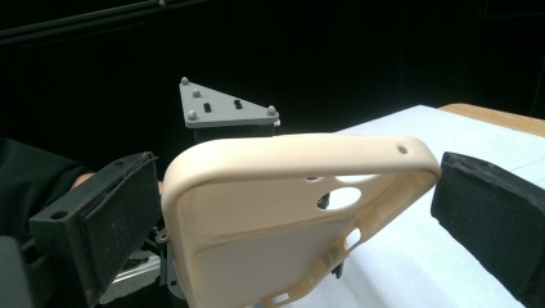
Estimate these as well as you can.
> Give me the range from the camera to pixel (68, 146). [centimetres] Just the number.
99.3
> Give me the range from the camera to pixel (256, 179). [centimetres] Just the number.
6.3
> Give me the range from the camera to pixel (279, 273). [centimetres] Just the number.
16.0
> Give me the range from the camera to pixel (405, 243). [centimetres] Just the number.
27.9
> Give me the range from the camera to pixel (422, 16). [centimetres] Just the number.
126.8
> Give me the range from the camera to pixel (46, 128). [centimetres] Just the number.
95.5
